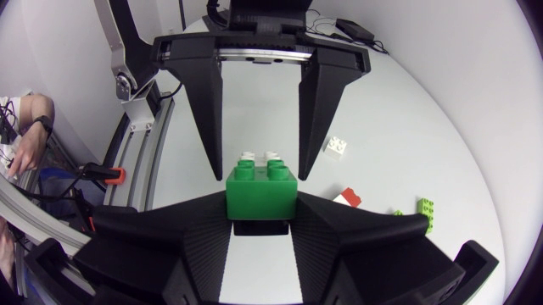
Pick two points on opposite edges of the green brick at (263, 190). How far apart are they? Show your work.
True span ~ 3.1 cm
Endpoints: (226, 190), (296, 190)
Apparent span = 296 - 226 = 70 px
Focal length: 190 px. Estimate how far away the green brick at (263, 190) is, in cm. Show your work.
Distance from the camera = focal length * true span / apparent span = 190 * 3.1 / 70 = 8.4 cm
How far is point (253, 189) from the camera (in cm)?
8.2
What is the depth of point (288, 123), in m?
0.387
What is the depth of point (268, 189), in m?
0.082
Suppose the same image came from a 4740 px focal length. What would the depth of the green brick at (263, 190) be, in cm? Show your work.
Distance from the camera = focal length * true span / apparent span = 4740 * 3.1 / 70 = 209.9 cm
